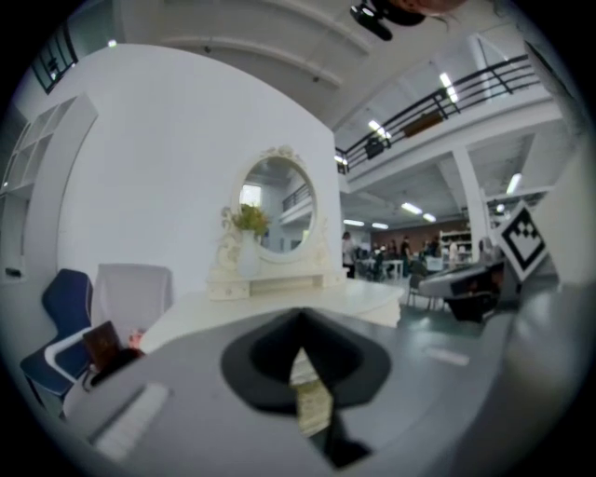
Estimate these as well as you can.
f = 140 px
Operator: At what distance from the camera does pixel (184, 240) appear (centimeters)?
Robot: 55.3
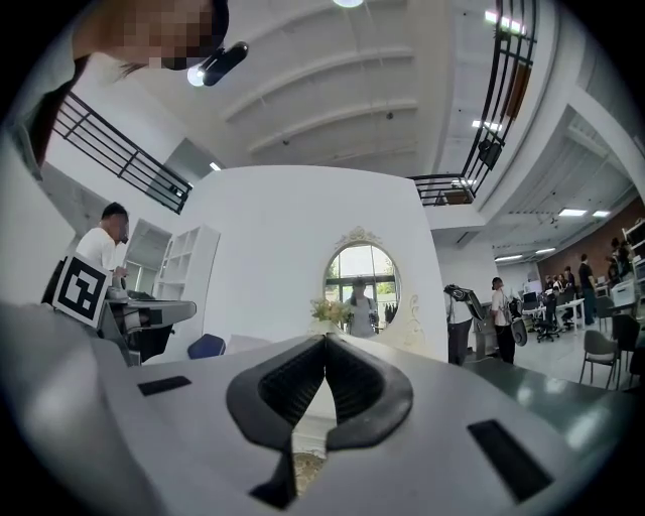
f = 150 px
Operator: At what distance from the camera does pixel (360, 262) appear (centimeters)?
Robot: 90.3
